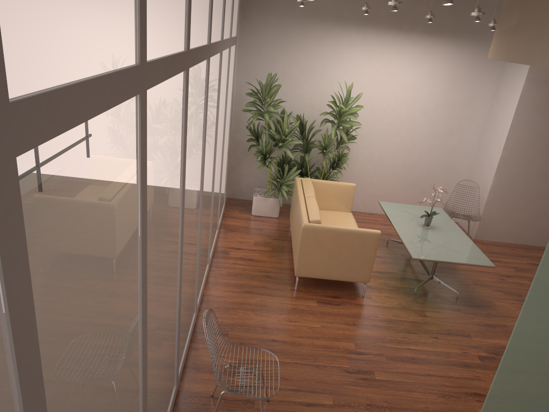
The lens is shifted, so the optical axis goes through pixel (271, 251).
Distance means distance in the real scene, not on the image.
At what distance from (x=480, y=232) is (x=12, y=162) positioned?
24.8 ft

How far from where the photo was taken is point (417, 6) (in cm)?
670

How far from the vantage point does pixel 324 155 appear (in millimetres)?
6929

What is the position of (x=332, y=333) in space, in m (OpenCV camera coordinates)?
(0.61, 0.81, 4.69)

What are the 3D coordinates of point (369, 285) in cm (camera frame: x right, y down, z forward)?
(119, 40, 569)

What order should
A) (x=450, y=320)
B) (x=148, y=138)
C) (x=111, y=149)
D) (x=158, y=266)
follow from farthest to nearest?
(x=450, y=320)
(x=158, y=266)
(x=148, y=138)
(x=111, y=149)

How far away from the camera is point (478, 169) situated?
7540mm

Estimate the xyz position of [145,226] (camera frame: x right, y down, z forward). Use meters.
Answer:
(-0.53, -0.11, 2.01)

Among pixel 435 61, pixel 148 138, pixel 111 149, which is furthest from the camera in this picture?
pixel 435 61

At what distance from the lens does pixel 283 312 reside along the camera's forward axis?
494 centimetres

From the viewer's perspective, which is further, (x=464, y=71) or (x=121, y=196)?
(x=464, y=71)

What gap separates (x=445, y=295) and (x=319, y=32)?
411 cm

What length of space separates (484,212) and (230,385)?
18.4ft

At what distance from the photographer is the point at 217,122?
4756 mm

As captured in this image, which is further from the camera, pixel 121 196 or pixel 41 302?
pixel 121 196

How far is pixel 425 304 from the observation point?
5.41 meters

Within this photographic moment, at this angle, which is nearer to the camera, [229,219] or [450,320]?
[450,320]

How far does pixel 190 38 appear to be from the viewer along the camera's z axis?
271cm

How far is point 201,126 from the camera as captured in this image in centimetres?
361

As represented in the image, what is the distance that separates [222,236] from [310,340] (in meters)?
2.44

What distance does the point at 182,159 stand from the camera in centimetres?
284

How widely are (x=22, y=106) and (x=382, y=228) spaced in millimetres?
6933

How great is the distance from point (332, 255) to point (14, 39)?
4530 millimetres
